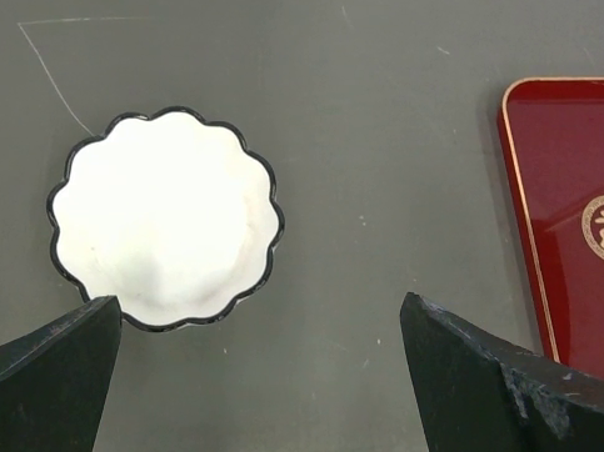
how far do the fingers have to go forward to get to the white scalloped dish at 166,216 Answer: 142 millimetres
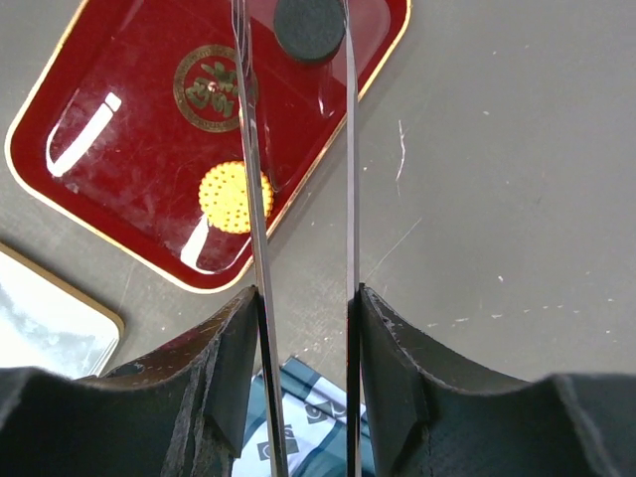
how far do the fingers have to go forward to get to the dotted orange cookie at 224,203 Answer: 103 millimetres
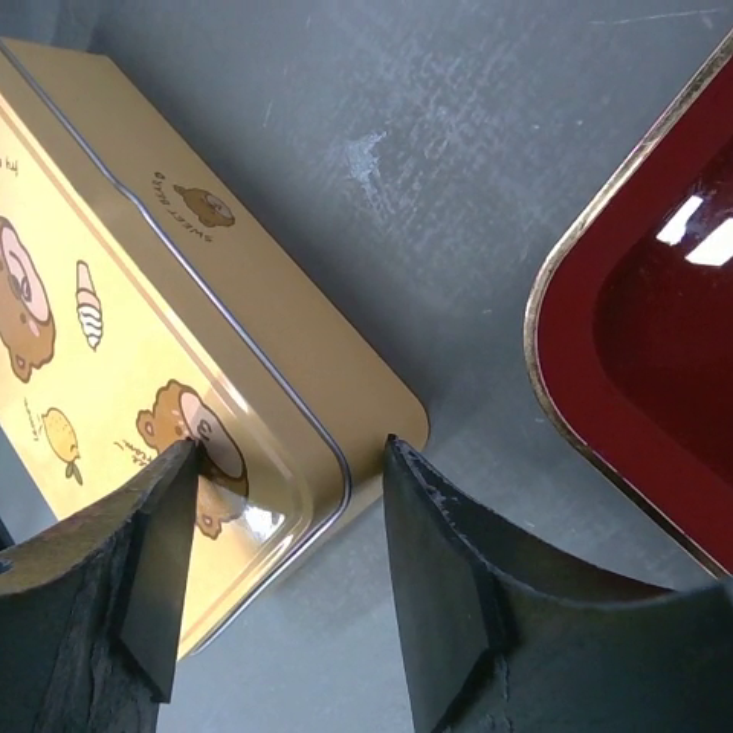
how far do the fingers have to go forward to get to the yellow tin at 122,313 Answer: 30 millimetres
